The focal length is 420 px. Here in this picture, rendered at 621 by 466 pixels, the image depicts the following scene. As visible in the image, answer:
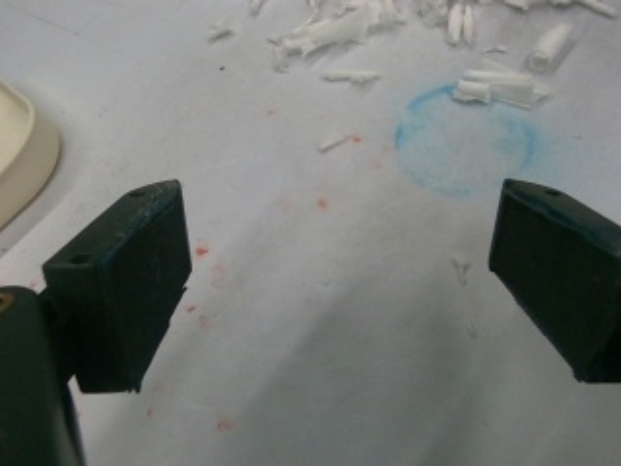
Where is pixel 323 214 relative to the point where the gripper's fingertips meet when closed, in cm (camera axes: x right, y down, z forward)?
(-0.2, -0.2, 3.6)

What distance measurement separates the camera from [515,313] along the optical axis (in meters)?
0.112

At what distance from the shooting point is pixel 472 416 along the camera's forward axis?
10.3cm

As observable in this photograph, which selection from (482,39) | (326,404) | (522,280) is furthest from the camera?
(482,39)

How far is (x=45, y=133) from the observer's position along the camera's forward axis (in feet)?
0.616

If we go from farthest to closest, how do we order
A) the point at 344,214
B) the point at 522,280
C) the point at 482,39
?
1. the point at 482,39
2. the point at 344,214
3. the point at 522,280

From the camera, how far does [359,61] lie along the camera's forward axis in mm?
176

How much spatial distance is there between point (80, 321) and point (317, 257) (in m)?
0.076

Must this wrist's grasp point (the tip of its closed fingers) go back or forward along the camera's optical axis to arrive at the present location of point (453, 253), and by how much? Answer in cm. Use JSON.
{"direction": "forward", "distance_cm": 1.8}

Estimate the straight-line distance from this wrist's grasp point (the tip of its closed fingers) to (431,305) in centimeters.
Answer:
3.9

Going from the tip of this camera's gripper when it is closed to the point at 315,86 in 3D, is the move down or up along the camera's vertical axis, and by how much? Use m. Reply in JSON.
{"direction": "up", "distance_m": 0.057}

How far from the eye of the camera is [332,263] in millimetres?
134

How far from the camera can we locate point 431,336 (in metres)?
0.115

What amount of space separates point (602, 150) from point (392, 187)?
0.065m

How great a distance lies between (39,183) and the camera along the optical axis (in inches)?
7.28

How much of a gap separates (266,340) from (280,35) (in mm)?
145

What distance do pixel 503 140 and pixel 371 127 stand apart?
46 millimetres

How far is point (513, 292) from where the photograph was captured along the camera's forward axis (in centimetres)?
9.6

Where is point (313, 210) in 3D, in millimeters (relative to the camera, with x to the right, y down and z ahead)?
(1, -8, 146)

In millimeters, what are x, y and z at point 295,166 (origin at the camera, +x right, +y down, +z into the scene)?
(-5, -25, 157)

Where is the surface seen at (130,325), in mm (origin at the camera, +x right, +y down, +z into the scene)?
(-33, 17, 78)

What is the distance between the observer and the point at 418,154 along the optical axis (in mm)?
146

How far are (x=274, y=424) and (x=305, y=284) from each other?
0.041 meters

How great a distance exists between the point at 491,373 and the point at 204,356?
0.082 metres

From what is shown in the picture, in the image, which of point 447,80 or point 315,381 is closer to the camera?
point 315,381

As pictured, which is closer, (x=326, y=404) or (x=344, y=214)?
(x=326, y=404)

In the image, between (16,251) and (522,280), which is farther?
(16,251)
